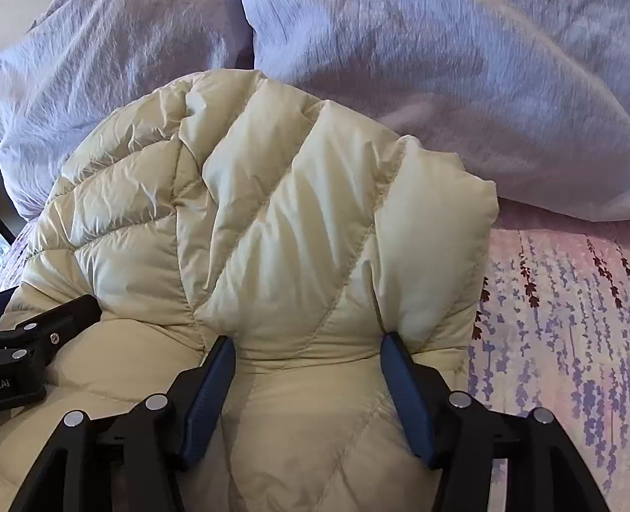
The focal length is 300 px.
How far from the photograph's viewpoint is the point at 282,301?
104mm

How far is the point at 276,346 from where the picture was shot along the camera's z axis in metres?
0.110

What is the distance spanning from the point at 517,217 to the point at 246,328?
0.610 ft

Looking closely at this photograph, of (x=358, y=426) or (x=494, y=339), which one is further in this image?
(x=494, y=339)

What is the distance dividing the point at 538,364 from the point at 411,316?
0.290ft

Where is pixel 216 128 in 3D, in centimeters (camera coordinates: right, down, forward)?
(-4.3, -5.7, 12.2)

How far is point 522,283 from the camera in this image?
0.146 meters

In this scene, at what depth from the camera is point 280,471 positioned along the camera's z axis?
7.9 centimetres

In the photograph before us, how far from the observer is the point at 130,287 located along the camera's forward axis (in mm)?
119

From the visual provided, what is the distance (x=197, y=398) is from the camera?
0.074 m

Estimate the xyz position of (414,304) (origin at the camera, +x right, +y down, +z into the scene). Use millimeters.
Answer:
(34, 17, 99)

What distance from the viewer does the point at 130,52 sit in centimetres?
20.3

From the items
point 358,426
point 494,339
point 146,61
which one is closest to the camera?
point 358,426

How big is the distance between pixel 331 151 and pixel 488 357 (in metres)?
0.120

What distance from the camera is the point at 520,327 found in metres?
0.131

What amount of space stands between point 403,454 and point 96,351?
131mm

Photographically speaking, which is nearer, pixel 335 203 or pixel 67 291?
pixel 335 203

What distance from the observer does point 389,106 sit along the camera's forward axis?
0.183 meters

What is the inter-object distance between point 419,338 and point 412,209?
4.6cm

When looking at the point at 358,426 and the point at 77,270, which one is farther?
the point at 77,270

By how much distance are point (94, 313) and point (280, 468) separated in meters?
0.120

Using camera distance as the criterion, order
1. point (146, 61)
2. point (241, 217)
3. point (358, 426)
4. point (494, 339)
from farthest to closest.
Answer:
point (146, 61) → point (494, 339) → point (241, 217) → point (358, 426)

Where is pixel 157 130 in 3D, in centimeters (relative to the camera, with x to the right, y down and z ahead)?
(-7.8, -6.3, 12.8)
